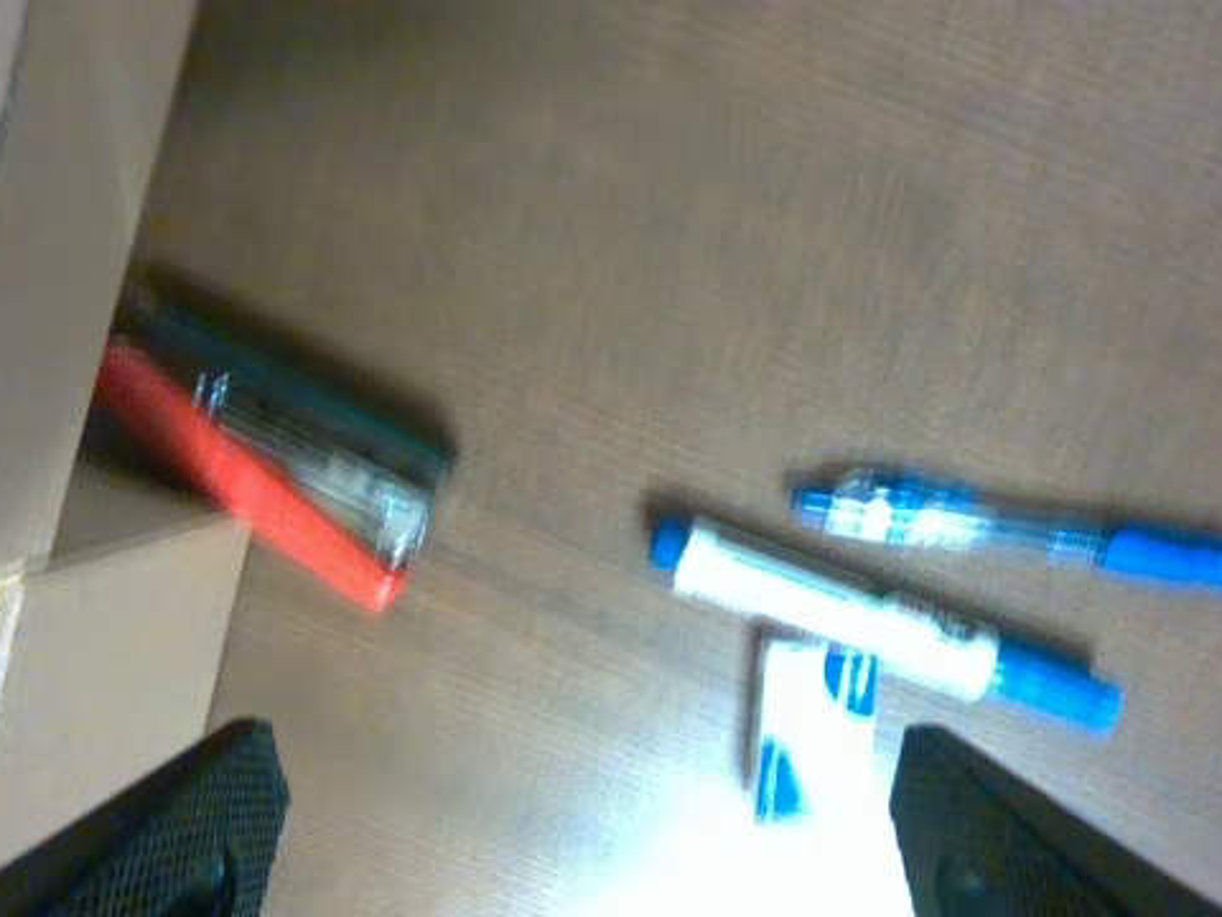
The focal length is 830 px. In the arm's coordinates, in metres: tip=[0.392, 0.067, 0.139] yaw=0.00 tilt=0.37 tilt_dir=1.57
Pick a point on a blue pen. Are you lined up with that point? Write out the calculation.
Blue pen: pixel (894, 508)
Spot straight below the gripper: (592, 546)
Error right in the picture ≈ 0.086 m
Error up in the picture ≈ 0.013 m
Picture right, in the arm's axes = (cos(yaw), sin(yaw)) = (cos(0.00), sin(0.00)) = (1.000, 0.000)
Picture up, in the arm's axes = (-sin(yaw), cos(yaw)) = (0.000, 1.000)
Move = error right × picture right + error up × picture up = 0.086 × (1.000, 0.000) + 0.013 × (0.000, 1.000) = (0.086, 0.013) m
New position = tip + move = (0.392, 0.067) + (0.086, 0.013) = (0.478, 0.080) m
Length of the move = √(0.086² + 0.013²) = 0.087 m
Lined up (within 0.02 m)? 0.087 ≥ 0.02, so no
